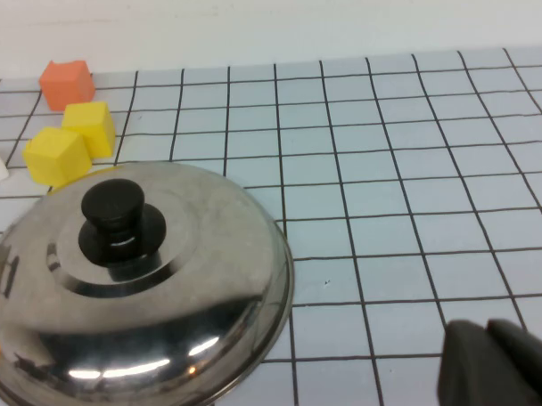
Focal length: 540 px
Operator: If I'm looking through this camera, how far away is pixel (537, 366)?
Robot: 3.7 inches
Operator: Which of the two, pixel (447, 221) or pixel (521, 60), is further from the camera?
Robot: Pixel (521, 60)
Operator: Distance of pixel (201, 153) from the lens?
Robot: 20.2 inches
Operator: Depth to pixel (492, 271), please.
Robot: 16.2 inches
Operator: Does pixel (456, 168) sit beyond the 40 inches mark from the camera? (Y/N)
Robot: N
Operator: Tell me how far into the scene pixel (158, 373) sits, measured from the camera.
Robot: 12.7 inches
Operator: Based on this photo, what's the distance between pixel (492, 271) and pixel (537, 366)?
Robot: 13.4 inches
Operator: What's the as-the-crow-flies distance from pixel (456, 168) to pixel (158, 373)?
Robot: 12.7 inches
